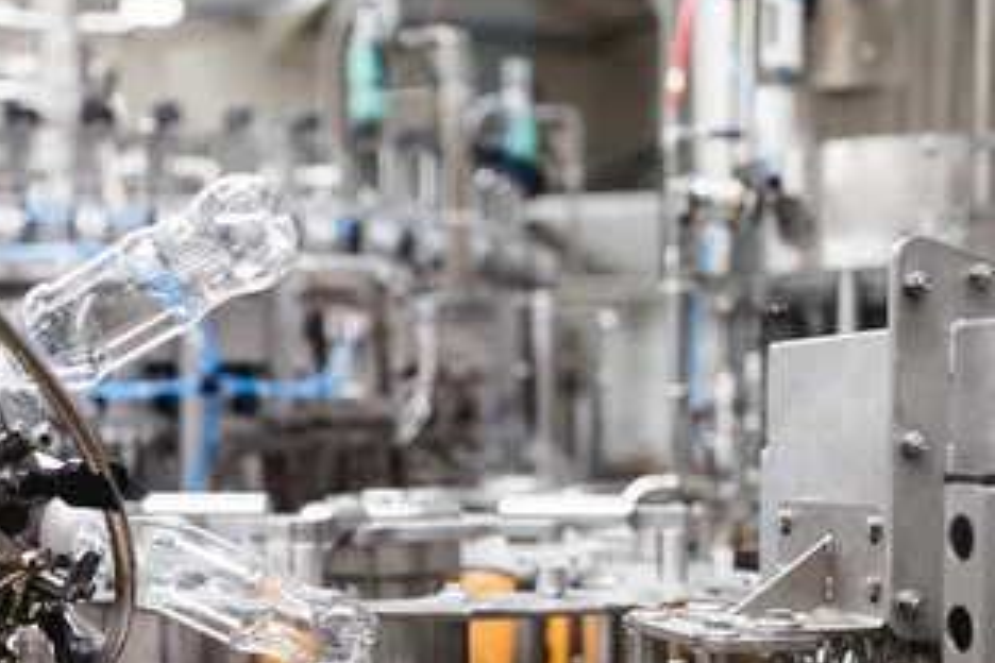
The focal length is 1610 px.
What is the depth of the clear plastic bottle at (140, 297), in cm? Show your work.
Endpoints: (41, 353), (285, 208)
True size ≈ 20.3 cm
Size in the image = √((285 - 41)² + (353 - 208)²) = 284 px
Depth = focal length × true size / size in the image = 1610 × 20.3 / 284 = 115.1 cm
